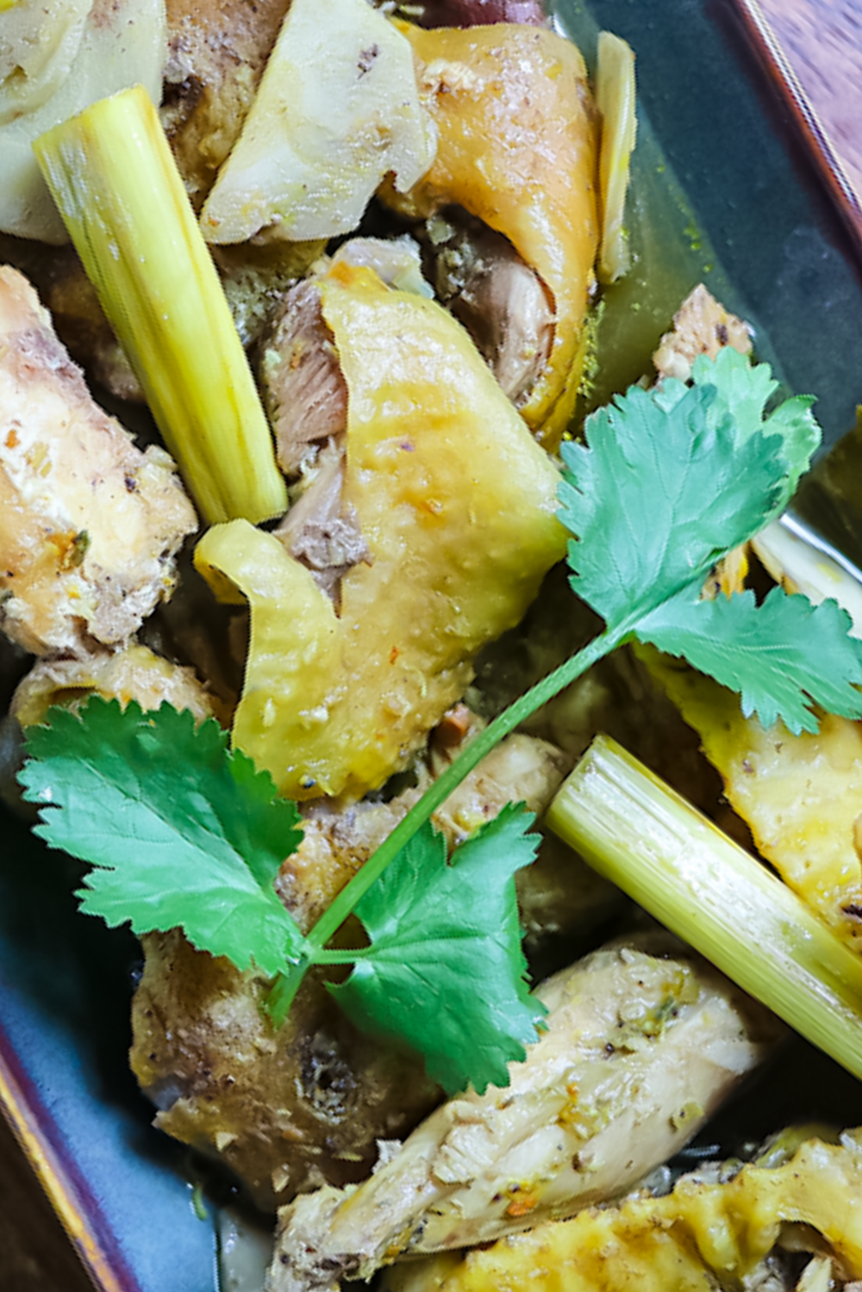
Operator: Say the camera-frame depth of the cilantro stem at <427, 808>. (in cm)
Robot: 15.4
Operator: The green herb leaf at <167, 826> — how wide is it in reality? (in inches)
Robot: 0.9
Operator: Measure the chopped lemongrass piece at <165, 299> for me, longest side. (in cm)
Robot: 5.2
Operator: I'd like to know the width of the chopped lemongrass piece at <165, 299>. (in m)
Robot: 0.013
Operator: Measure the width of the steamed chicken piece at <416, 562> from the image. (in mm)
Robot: 39
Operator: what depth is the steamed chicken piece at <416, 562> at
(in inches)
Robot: 6.4
